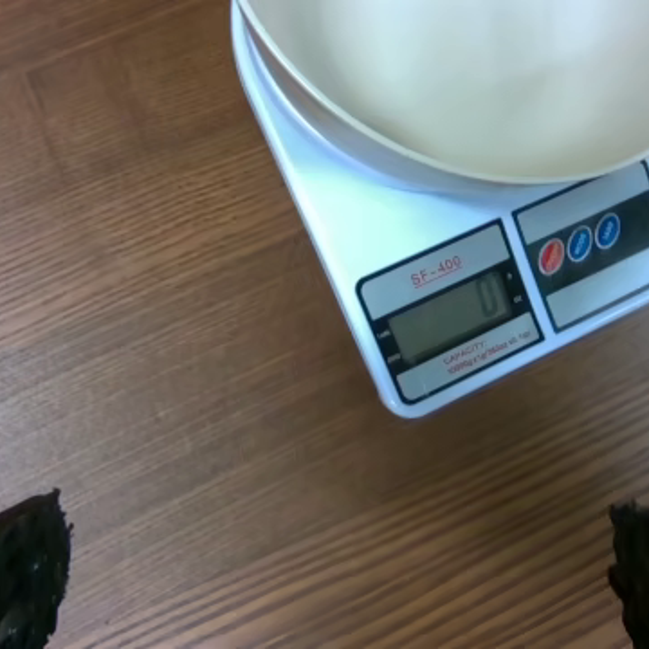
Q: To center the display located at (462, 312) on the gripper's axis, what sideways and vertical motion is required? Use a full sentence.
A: The alignment correction needed for the display located at (462, 312) in the gripper's own frame is 0.046 m right and 0.029 m down.
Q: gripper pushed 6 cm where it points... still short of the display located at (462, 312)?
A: yep
